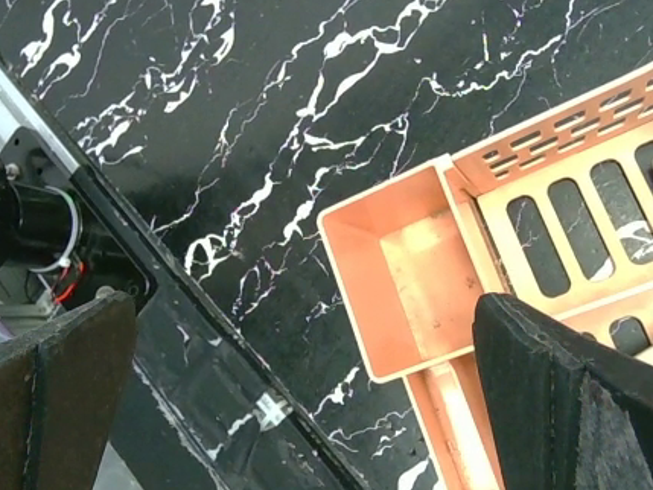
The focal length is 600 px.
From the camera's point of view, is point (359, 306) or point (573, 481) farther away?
point (359, 306)
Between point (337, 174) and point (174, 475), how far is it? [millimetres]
230 millimetres
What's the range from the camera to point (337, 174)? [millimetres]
382 millimetres
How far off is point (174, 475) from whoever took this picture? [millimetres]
406 millimetres
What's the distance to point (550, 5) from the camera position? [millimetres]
339 millimetres
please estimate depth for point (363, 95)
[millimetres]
380 millimetres
